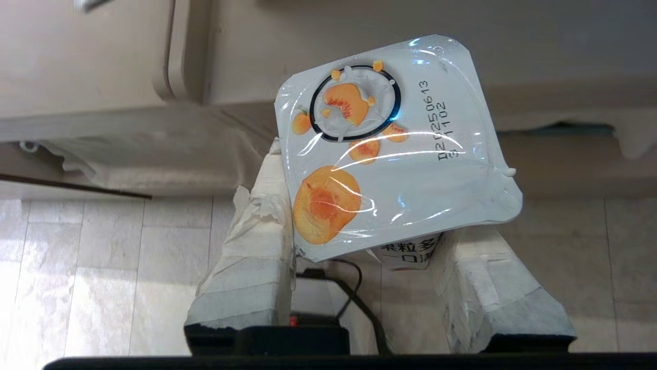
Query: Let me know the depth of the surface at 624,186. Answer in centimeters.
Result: 71.0 centimeters
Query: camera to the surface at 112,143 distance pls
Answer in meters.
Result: 0.835 meters
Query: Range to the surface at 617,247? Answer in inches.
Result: 37.0 inches
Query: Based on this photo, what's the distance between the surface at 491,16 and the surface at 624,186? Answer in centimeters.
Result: 71.8 centimeters
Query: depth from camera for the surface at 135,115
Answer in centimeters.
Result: 32.5 centimeters
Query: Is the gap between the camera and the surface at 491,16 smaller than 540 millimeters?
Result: yep
